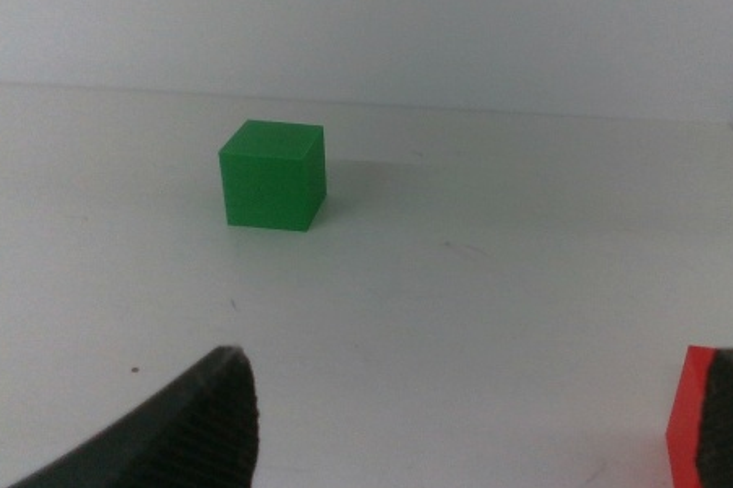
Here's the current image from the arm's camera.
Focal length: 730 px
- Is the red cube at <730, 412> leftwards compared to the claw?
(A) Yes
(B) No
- (B) No
